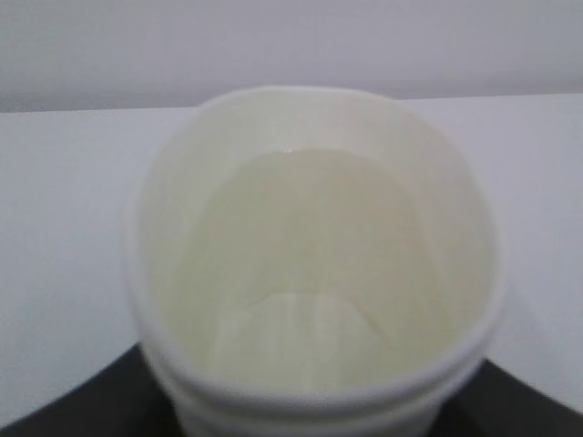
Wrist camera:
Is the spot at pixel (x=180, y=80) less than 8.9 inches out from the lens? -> No.
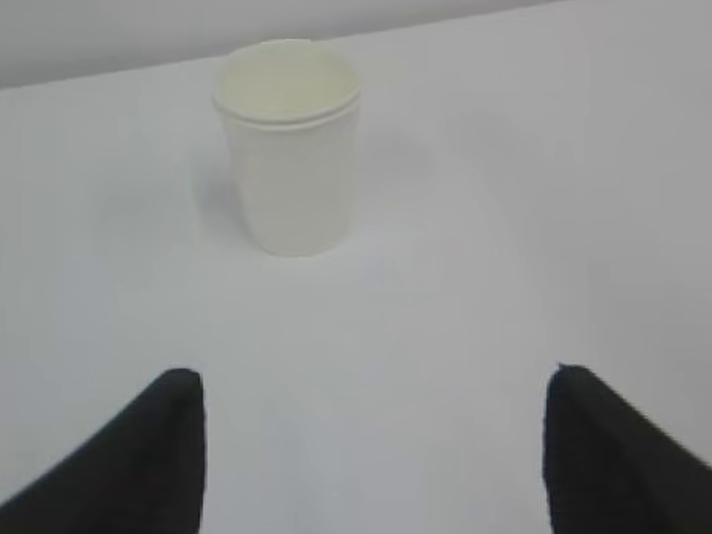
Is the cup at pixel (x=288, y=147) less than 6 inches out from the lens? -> No.
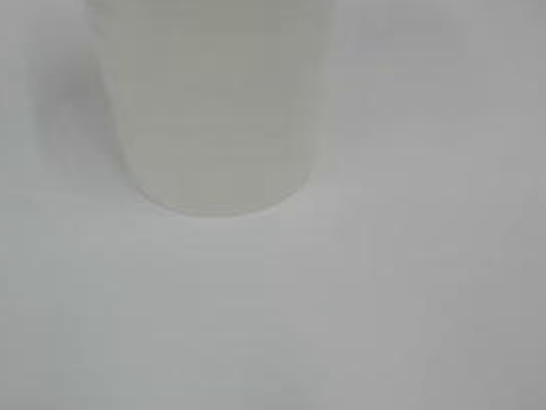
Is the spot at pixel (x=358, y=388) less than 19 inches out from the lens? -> Yes.
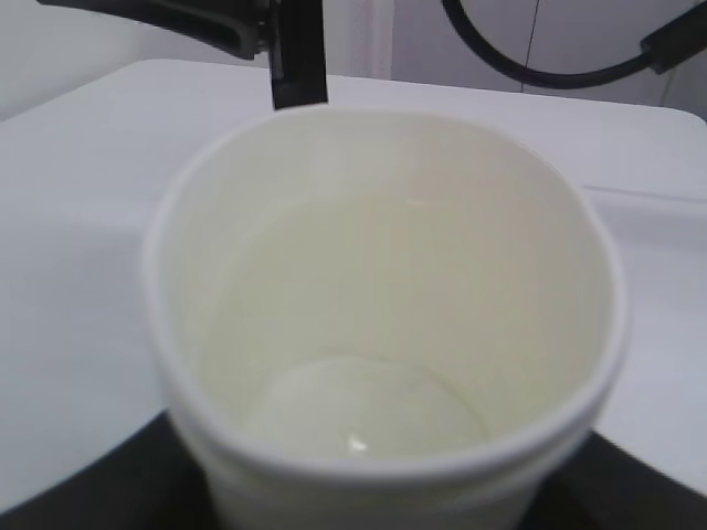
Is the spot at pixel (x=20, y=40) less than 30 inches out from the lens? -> Yes.
